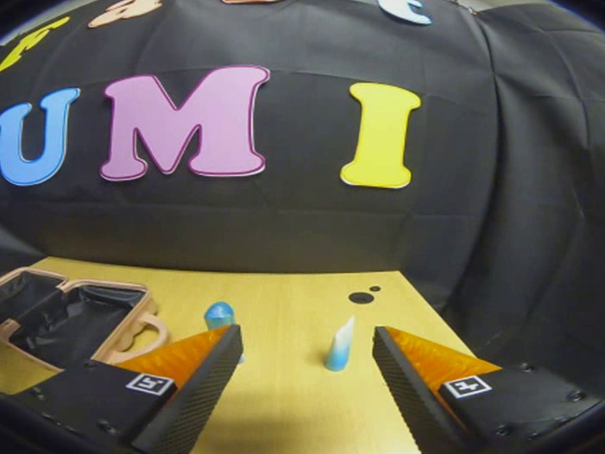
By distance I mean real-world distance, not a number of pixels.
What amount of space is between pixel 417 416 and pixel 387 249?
647 millimetres

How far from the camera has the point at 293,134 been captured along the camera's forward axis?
0.552 m

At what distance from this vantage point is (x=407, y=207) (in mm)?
654

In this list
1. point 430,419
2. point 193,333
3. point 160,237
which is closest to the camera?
point 430,419

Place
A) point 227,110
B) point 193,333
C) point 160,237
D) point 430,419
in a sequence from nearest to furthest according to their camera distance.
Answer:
point 430,419 < point 193,333 < point 227,110 < point 160,237

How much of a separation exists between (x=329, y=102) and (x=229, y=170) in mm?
275

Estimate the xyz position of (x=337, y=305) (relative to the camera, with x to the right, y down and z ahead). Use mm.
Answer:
(75, 189, 562)

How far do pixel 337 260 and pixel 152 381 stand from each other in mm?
634

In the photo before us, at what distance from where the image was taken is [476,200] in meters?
0.680

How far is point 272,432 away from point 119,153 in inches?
25.87

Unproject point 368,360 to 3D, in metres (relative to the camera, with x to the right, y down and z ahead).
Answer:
(0.108, 0.246, 0.390)

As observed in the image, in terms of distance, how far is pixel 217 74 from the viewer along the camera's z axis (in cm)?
48.9

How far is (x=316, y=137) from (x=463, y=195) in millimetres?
450

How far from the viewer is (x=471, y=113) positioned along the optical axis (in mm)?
595

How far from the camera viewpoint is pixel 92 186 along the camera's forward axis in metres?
0.515

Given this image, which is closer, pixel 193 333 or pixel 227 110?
pixel 193 333

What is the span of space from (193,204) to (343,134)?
37.6cm

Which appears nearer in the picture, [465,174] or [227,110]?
[227,110]

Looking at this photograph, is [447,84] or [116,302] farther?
[447,84]

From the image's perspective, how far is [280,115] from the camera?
537 millimetres

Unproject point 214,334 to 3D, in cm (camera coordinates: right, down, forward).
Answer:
(-4.8, 6.6, 13.4)

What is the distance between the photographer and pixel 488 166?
65.0 cm

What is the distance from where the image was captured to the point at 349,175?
59.9cm
